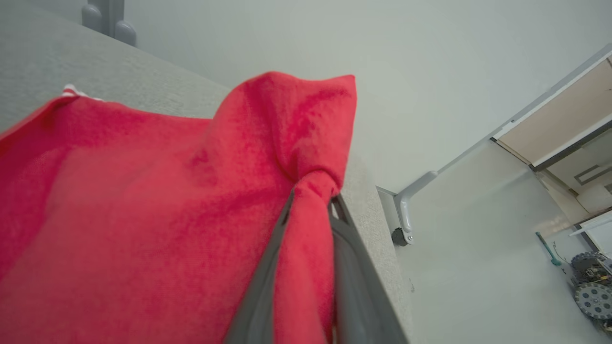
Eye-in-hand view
Operator: Taking the spot at pixel 147,20 as the reference, how far behind it is the spot at pixel 432,99 in depth?
(1) 5.7 inches (2) 12.3 inches (3) 2.6 inches
Robot: 1
Operator: Straight-line distance, the spot at pixel 393,44 to the spot at pixel 147,20?
(1) 129.1 inches (2) 38.9 inches (3) 21.4 inches (4) 70.9 inches
Robot: 3
Operator: What distance separates the spot at pixel 382,84 from the camera?
(1) 37.3 inches (2) 23.7 inches (3) 15.1 inches
Robot: 2
Operator: ok so the spot at pixel 374,230 and the spot at pixel 393,44, which one is further away from the camera in this shot
(1) the spot at pixel 374,230 (2) the spot at pixel 393,44
Robot: 2
